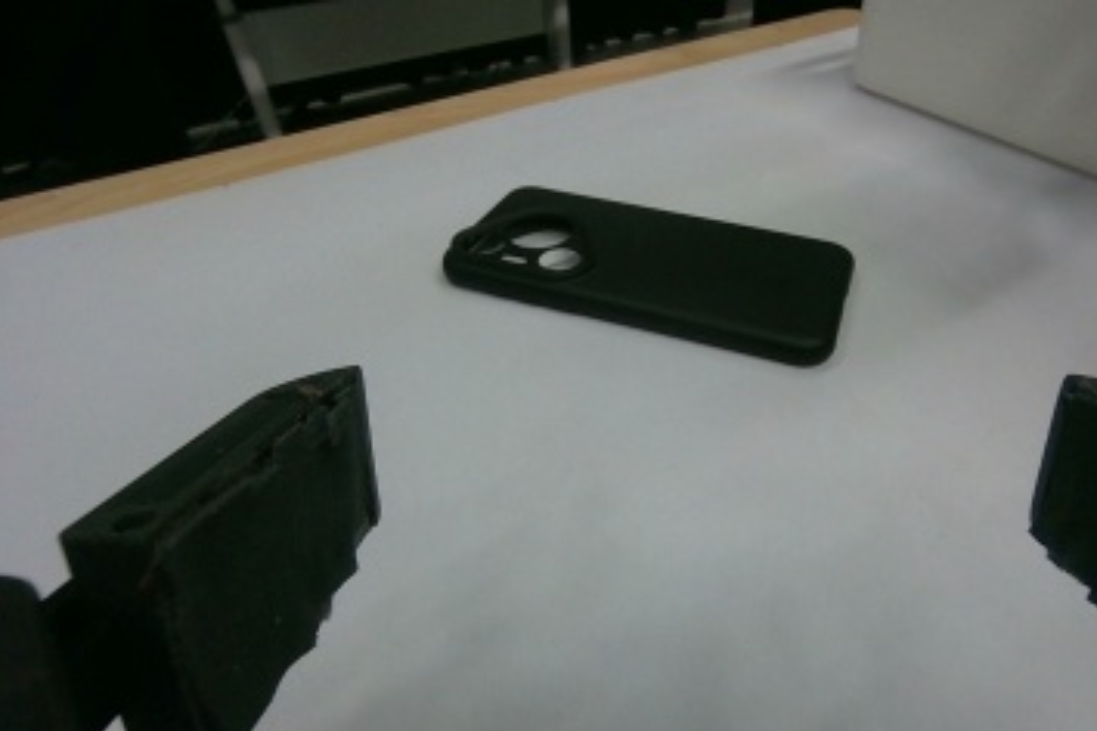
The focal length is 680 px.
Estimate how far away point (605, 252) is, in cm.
28.4
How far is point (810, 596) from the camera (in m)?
0.18
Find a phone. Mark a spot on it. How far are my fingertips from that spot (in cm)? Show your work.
Where the fingertips would meet: pixel (698, 416), depth ~ 11.4 cm
Phone: pixel (664, 271), depth ~ 27.5 cm
Ahead = object depth - fingertip depth = 27.5 - 11.4 = 16.1 cm
Right of the fingertips ~ 0.0 cm
Down from the fingertips ~ -4.9 cm
Distance = sqrt(ahead**2 + right**2 + down**2) = sqrt(16.1**2 + 0.0**2 + (-4.9)**2) = 16.8 cm
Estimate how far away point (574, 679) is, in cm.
16.3
